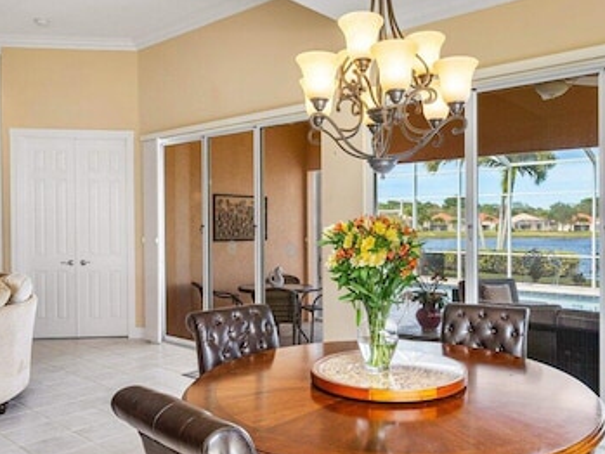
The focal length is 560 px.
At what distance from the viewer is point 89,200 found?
22.0 feet

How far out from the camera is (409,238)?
78.0 inches

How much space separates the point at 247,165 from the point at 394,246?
399 cm

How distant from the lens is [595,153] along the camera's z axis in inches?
133

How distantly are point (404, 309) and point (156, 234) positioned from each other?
326cm

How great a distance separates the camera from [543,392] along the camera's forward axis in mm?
1868

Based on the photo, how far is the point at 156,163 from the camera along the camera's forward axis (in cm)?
648

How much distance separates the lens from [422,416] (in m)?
1.68

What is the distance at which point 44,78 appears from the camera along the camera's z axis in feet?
21.6

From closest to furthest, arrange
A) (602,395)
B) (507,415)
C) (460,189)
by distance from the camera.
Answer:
(507,415)
(602,395)
(460,189)

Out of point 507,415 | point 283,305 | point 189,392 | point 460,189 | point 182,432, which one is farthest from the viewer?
point 283,305

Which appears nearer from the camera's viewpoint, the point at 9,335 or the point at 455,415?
the point at 455,415

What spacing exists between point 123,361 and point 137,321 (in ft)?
3.62

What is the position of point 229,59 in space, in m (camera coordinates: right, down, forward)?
(-0.69, -1.62, 5.55)

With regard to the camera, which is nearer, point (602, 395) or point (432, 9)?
point (602, 395)

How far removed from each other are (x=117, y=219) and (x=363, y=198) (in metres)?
3.47

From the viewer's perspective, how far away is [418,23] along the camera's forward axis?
13.7 feet

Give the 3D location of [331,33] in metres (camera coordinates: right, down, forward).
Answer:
(0.25, -1.57, 4.58)

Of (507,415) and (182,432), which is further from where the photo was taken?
(507,415)

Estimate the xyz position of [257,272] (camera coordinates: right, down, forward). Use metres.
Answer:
(-0.43, 0.46, 5.66)

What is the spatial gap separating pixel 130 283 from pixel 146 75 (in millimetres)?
2384

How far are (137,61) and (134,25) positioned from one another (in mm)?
622

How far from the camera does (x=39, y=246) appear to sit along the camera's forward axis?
6.60m
